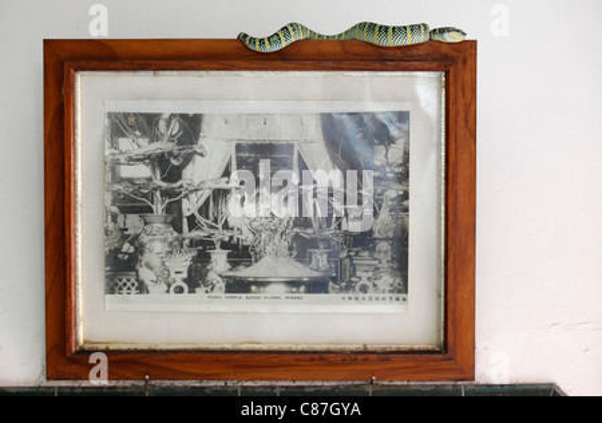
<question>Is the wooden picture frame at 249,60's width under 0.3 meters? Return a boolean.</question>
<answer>False</answer>
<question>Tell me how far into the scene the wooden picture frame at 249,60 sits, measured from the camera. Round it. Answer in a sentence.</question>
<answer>From the look of it, the wooden picture frame at 249,60 is 0.51 meters from the camera.</answer>
